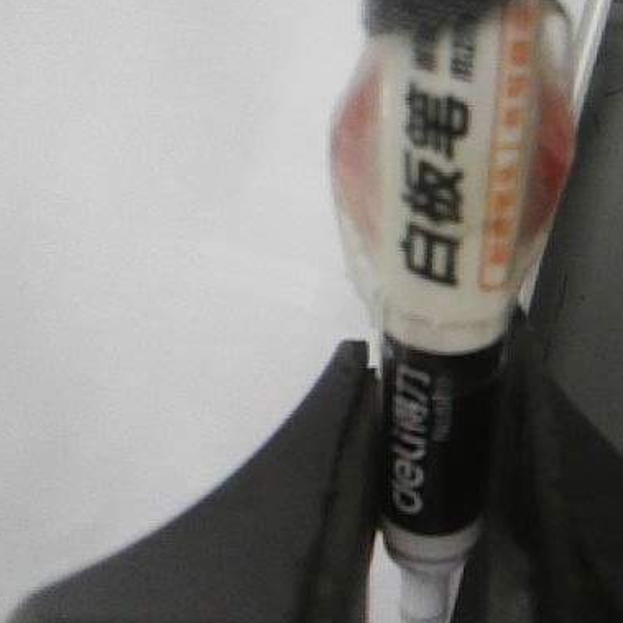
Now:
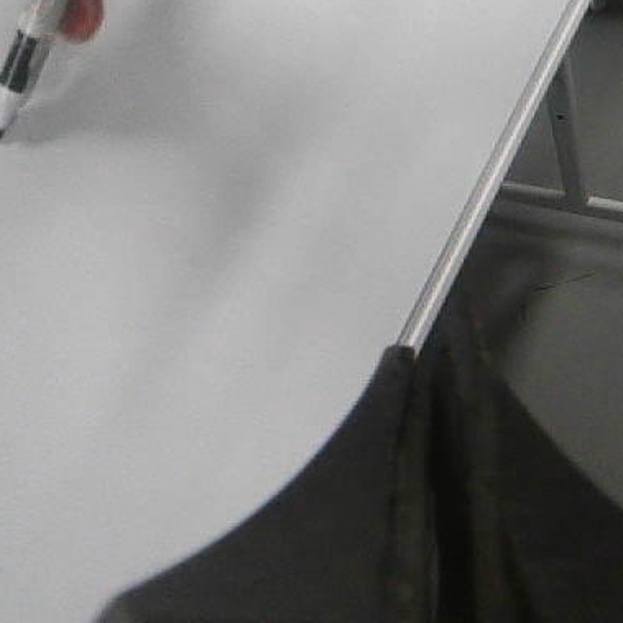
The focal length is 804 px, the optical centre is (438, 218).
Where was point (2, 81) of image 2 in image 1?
moved
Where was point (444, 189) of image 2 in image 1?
hidden
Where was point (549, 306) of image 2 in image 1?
out of view
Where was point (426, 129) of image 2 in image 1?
hidden
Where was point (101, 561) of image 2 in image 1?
hidden
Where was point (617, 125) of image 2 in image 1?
out of view
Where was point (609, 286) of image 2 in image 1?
out of view
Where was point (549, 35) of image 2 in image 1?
out of view
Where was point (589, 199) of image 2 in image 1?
out of view
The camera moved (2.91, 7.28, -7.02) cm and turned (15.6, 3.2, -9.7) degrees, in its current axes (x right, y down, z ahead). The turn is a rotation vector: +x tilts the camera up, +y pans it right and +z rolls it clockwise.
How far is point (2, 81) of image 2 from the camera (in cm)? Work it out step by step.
Same point in image 1: it moved, so can't triangulate
Depth by eye ≈ 36.5 cm
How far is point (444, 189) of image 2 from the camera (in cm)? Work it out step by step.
Same point in image 1: hidden, so can't triangulate
Depth by eye ≈ 53.4 cm
